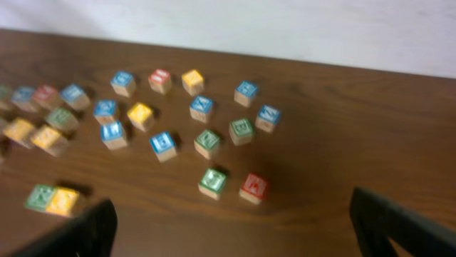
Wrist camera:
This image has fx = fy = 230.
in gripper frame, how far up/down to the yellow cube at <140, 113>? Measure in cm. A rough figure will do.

Down by 7 centimetres

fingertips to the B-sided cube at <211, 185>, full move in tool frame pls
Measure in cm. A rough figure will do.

Left by 2 centimetres, down by 14 centimetres and forward by 19 centimetres

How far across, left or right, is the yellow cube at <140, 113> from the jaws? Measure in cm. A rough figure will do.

Left by 15 centimetres

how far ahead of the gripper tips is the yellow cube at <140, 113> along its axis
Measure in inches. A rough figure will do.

About 11 inches

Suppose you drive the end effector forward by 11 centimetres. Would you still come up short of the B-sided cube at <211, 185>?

Yes

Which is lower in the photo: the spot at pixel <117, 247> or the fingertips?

The spot at pixel <117, 247>

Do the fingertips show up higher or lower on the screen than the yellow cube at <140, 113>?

Lower

